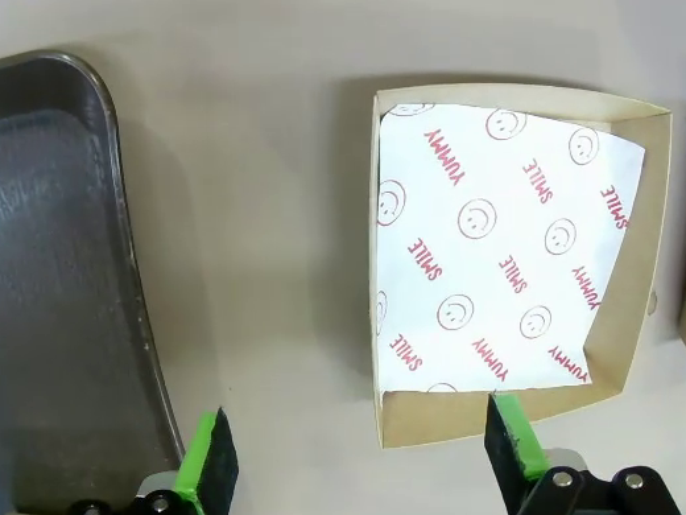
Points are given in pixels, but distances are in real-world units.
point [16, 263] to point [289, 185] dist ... 12 cm
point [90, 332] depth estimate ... 18 cm
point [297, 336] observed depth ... 20 cm
